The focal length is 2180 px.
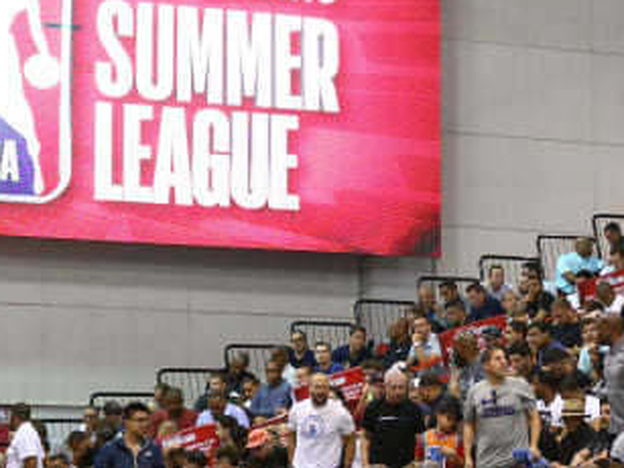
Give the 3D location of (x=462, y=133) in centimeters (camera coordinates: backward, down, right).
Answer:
(-2611, -121, 180)

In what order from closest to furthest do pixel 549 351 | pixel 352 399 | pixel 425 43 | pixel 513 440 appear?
pixel 513 440
pixel 549 351
pixel 352 399
pixel 425 43

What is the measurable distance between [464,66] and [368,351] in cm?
449

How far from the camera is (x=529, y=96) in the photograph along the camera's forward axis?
2645 cm

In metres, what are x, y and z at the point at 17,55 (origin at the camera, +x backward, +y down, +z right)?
(-23.91, -1.93, -3.20)

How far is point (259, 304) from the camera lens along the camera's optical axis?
996 inches

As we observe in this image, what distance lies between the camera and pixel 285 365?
20974 mm

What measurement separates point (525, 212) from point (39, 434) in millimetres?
8283

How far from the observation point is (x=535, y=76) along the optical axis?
2649 cm

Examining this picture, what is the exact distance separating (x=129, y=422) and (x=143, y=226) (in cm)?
718

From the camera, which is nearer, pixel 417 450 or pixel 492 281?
pixel 417 450

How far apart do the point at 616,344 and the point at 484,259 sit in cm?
1067

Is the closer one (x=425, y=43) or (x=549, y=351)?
(x=549, y=351)

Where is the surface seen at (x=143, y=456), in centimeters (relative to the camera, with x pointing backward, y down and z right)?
(-1677, 169, -128)

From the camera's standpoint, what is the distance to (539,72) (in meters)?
26.5

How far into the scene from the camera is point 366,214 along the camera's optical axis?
81.6ft

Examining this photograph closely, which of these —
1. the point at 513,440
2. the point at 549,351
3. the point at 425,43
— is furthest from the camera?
the point at 425,43

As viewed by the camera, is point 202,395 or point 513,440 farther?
point 202,395

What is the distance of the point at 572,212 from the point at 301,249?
148 inches

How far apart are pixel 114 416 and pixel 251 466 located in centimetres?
347

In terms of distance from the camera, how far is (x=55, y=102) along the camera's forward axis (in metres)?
24.0

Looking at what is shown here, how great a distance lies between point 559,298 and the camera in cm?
2071

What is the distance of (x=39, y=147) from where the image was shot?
78.3 ft
